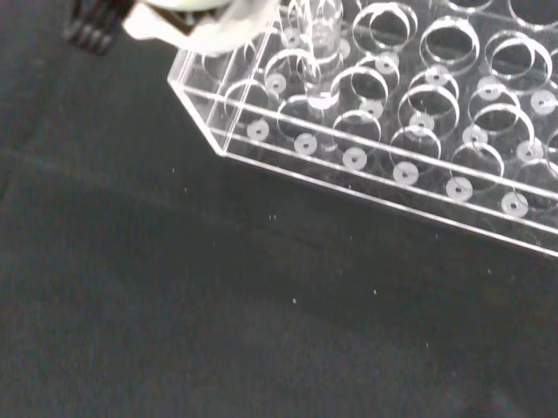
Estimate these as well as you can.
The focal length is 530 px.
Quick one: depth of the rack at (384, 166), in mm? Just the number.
244
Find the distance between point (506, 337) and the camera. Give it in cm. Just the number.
22.4
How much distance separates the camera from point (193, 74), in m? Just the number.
0.194
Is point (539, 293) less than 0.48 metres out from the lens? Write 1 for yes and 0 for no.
1
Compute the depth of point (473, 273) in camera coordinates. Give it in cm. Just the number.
23.2
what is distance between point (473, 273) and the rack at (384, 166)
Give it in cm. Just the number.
6.1
